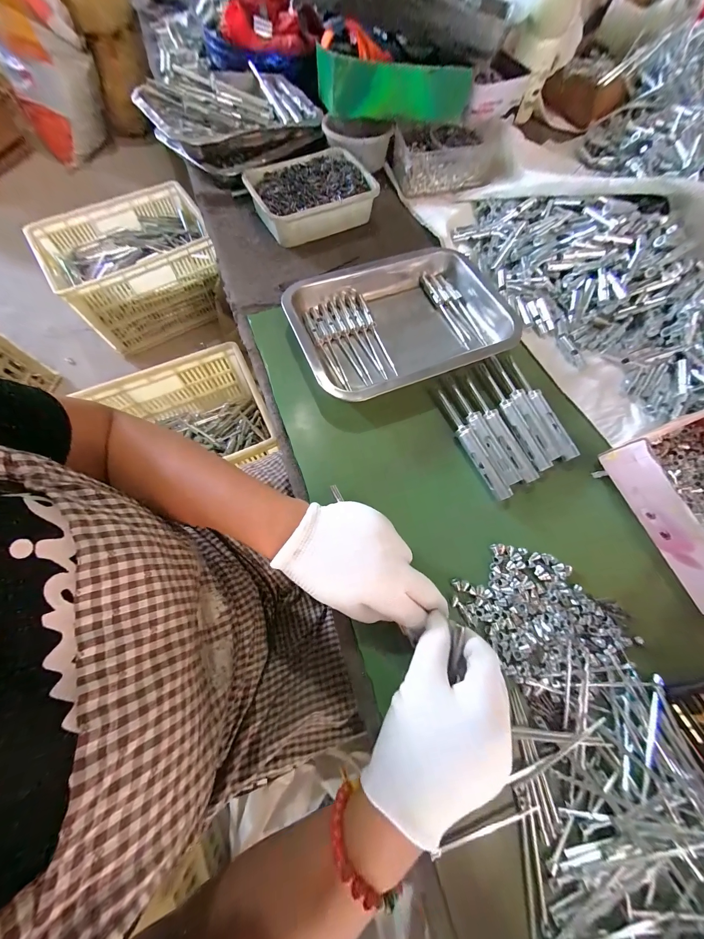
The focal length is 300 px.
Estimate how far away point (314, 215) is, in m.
0.431
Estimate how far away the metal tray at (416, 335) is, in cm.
38.2
